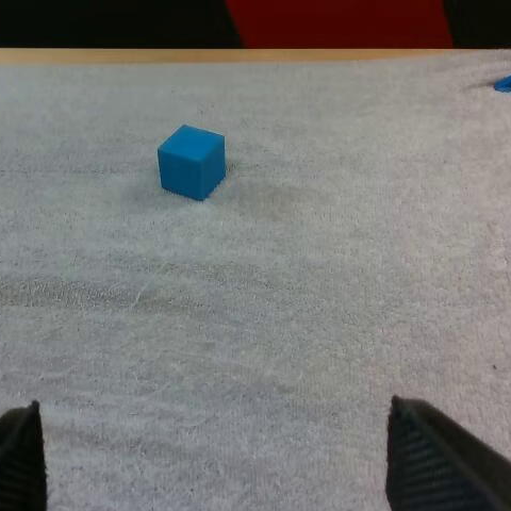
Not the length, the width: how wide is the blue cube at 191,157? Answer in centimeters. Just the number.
6.1
